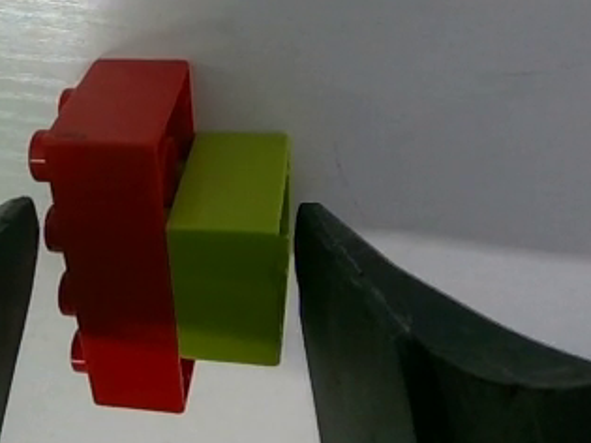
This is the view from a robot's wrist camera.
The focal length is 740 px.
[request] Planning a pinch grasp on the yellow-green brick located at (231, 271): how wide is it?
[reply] 20 mm
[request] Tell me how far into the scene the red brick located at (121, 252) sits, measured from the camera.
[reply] 124 mm
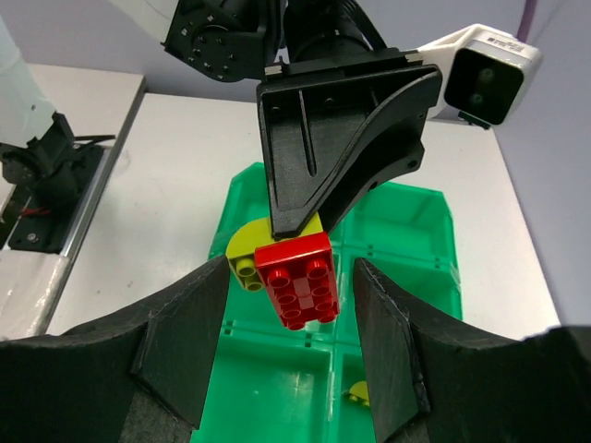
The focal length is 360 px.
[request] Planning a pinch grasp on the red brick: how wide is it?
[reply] 31 mm
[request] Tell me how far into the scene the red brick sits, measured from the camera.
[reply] 156 mm
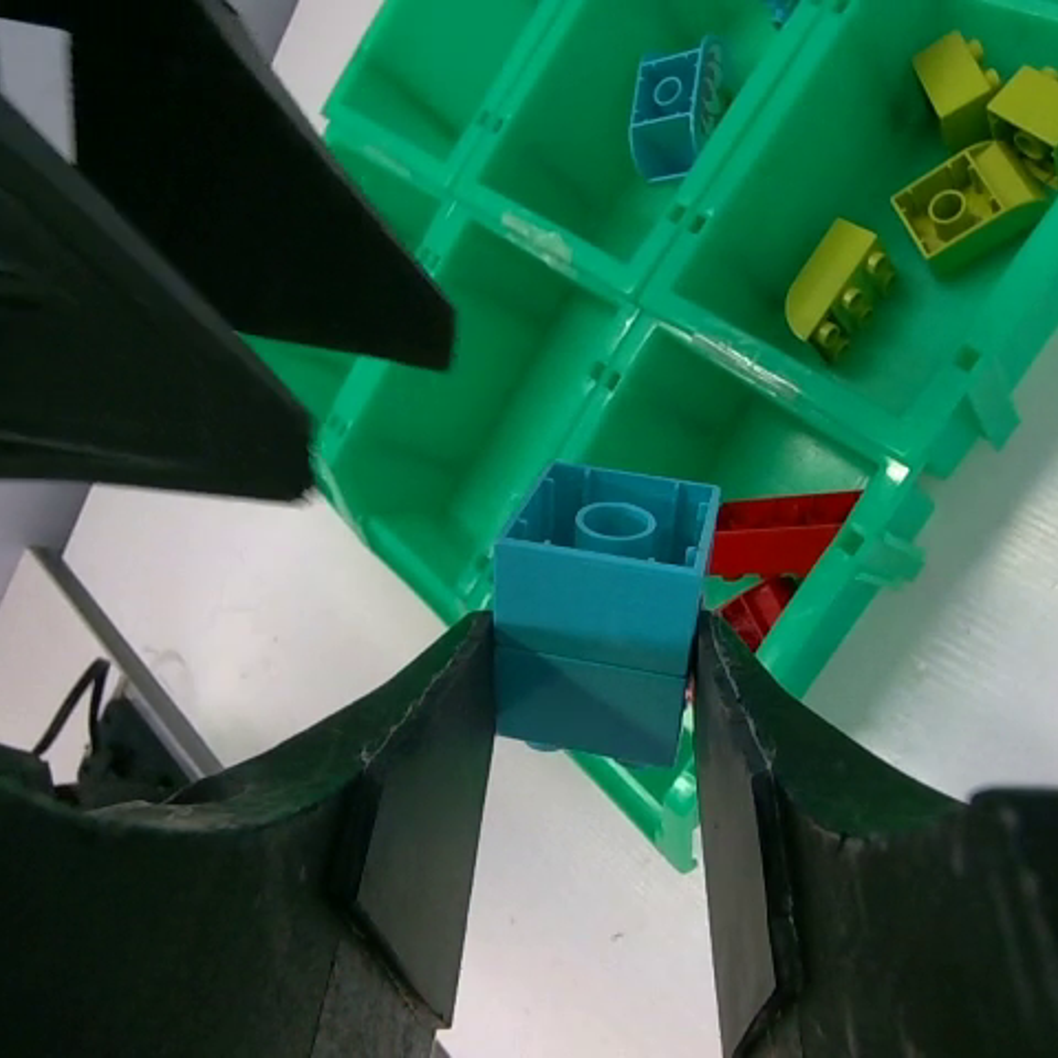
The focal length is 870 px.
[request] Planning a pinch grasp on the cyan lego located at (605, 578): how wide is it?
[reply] 31 mm
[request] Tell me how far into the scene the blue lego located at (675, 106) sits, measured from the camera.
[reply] 372 mm
